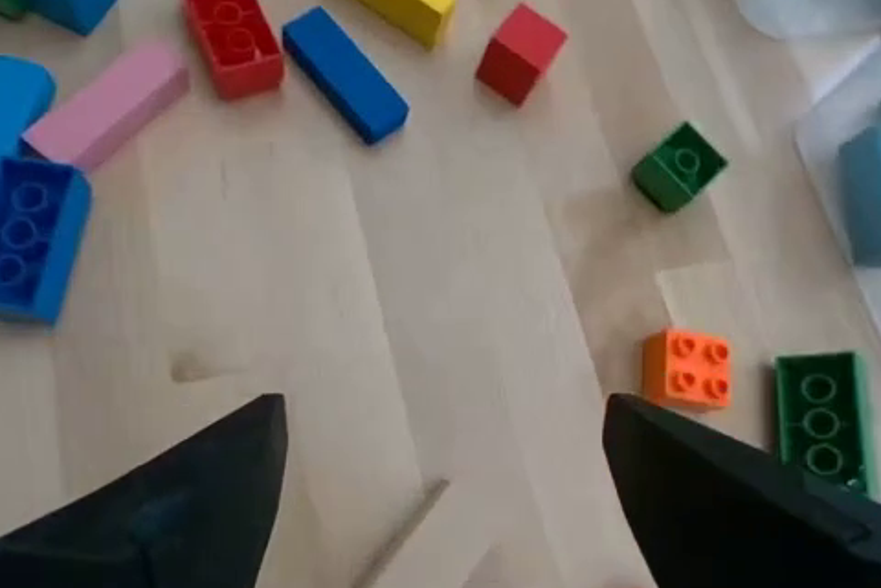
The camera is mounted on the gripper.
As the picture shows it, must the blue brick @ x=333, y=61 be moved right or left so that it lines up with the unmoving gripper?
Right
which way should the gripper go, right or left, to line up with the pink bar?
Left
